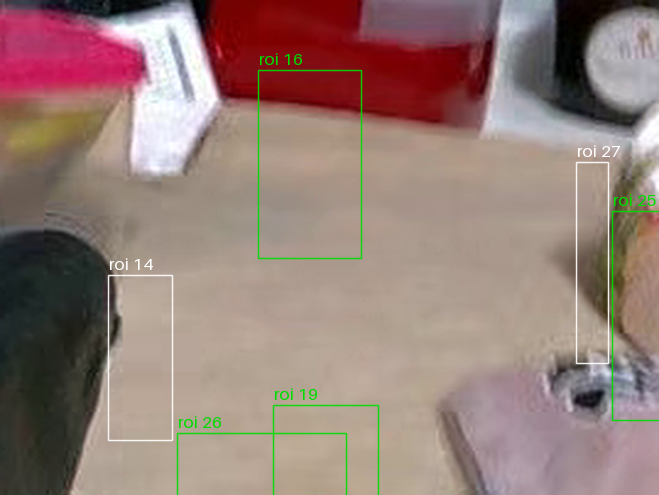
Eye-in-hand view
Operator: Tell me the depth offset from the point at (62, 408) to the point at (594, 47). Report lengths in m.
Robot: 0.464 metres
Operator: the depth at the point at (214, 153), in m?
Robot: 0.403 metres
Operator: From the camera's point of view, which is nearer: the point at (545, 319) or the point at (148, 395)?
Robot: The point at (148, 395)
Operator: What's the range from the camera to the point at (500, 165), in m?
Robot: 0.445 metres
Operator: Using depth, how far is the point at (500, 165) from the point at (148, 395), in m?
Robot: 0.253 metres
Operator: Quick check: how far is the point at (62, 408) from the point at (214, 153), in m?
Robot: 0.319 metres
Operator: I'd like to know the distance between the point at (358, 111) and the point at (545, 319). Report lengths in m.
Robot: 0.183 metres
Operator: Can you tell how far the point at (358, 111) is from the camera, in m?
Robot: 0.455 metres
